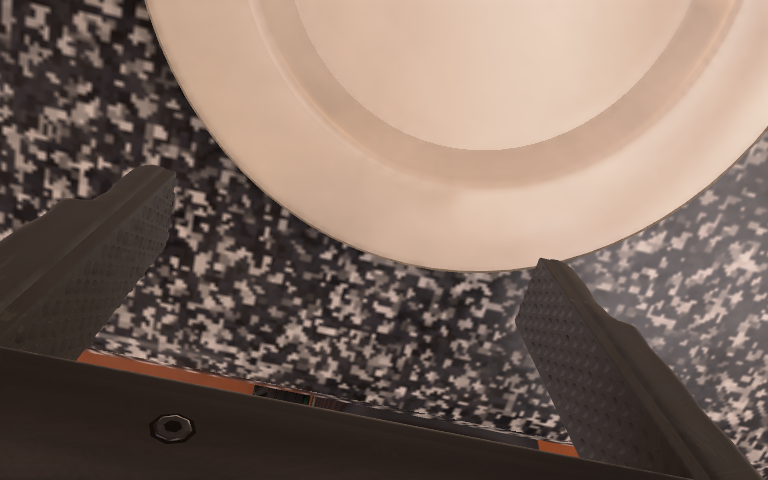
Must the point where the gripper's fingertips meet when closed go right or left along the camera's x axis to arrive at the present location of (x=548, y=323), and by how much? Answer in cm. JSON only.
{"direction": "right", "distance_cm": 5.4}

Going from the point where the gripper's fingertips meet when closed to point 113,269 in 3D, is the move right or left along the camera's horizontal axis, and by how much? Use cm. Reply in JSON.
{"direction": "left", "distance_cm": 5.0}

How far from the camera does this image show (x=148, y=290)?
30.1cm

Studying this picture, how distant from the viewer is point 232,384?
1.392 meters

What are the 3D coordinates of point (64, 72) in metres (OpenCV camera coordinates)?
(-0.137, -0.072, 0.261)

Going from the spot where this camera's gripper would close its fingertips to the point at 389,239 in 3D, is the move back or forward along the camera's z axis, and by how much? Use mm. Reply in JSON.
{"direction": "forward", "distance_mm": 91}

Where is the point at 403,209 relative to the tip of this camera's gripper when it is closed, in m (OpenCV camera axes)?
(0.017, -0.017, 0.087)

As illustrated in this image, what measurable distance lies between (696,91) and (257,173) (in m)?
0.190

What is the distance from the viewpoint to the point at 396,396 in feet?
1.091

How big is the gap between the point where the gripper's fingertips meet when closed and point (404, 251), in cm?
9.5

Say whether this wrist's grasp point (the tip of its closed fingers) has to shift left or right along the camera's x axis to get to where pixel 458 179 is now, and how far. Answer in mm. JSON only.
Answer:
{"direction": "right", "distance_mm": 42}

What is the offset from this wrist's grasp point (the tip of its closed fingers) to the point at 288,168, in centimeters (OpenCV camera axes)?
(-3.3, -3.4, 7.7)

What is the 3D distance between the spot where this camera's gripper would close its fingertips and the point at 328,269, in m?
0.117

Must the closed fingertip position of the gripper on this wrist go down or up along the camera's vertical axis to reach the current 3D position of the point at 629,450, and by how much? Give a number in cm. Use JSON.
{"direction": "down", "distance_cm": 3.8}

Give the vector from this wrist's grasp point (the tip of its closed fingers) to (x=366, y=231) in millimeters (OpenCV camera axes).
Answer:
(1, -7, 89)

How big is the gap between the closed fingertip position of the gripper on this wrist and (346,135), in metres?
0.090

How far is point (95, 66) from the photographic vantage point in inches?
10.25

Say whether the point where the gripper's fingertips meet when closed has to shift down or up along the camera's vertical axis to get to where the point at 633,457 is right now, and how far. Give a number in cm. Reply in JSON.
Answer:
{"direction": "down", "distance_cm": 3.9}

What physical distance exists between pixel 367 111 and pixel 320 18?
1.68 inches

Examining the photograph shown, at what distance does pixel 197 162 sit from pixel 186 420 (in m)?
0.227
